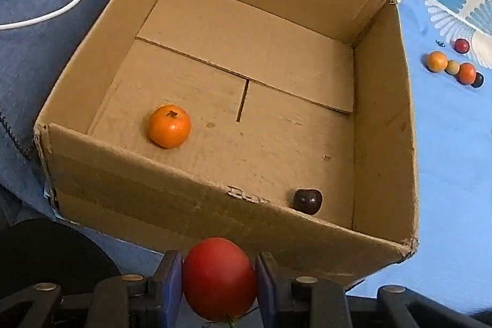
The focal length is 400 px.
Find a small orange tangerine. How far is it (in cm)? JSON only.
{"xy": [170, 125], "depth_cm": 35.4}
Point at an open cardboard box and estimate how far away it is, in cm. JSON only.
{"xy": [384, 105], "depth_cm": 39.3}
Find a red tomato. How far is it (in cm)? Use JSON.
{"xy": [219, 278], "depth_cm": 12.7}
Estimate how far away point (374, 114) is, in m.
0.408
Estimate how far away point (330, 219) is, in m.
0.378
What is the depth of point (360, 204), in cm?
37.7
